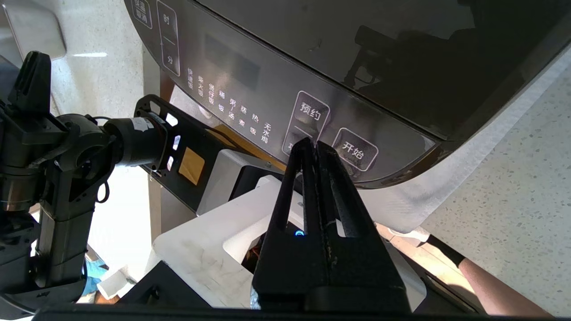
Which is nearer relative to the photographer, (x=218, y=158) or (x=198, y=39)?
(x=198, y=39)

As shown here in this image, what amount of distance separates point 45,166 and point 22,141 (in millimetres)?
75

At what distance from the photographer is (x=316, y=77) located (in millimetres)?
134

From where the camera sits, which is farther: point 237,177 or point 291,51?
point 237,177

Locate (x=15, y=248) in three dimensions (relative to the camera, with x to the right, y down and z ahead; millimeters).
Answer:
(-412, 134, 436)

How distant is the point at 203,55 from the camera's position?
17.6 centimetres

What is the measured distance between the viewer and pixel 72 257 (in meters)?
0.532

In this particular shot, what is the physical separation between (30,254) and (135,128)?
266mm

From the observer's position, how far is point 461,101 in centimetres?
10.6

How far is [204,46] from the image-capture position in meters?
0.171

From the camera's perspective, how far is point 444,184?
32.6cm

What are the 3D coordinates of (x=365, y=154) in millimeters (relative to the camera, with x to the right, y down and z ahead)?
(38, -3, 140)

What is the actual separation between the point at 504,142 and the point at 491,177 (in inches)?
1.62

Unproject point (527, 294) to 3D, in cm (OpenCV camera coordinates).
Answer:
(28.0, 15.5, 33.3)

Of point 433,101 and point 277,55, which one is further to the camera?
point 277,55

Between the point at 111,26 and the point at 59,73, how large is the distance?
0.396 meters

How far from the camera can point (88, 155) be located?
44.6cm

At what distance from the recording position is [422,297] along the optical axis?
36.9cm

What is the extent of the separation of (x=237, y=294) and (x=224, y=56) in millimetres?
190

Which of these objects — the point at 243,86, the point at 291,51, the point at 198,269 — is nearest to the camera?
the point at 291,51

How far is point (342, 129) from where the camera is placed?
0.139m

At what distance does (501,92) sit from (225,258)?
0.249 meters

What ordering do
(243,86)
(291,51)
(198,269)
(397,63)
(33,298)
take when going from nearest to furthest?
(397,63) → (291,51) → (243,86) → (198,269) → (33,298)
